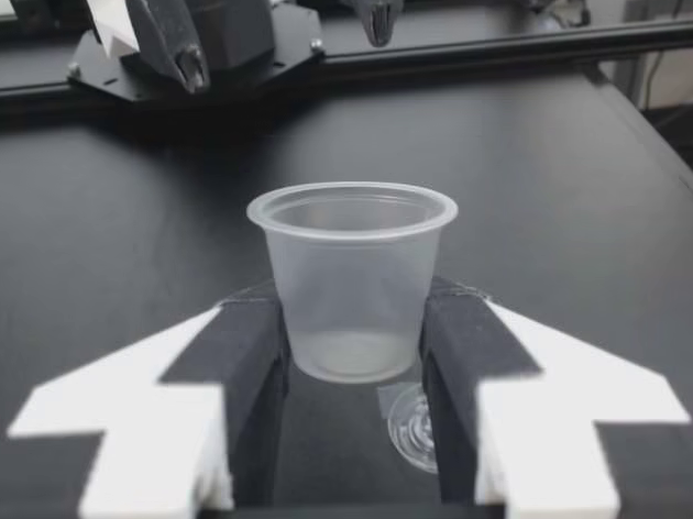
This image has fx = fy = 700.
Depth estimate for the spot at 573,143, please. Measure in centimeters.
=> Somewhere near 45.6 centimeters.
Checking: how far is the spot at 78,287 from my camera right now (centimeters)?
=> The depth is 38.3 centimeters.
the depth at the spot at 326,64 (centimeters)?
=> I'd estimate 54.8 centimeters.
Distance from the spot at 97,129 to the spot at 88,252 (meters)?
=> That's roughly 0.150 meters.
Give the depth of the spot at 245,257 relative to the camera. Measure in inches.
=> 15.4 inches.
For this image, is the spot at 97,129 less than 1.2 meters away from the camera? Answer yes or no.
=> Yes
